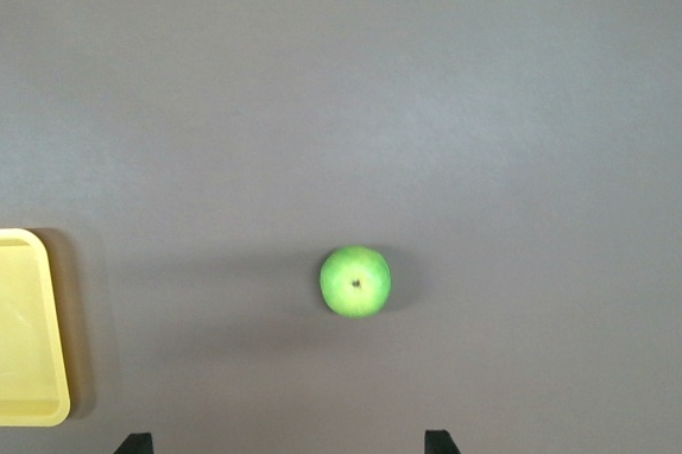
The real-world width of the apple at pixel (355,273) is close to 3.0 in.
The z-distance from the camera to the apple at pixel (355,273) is 19.0 in.
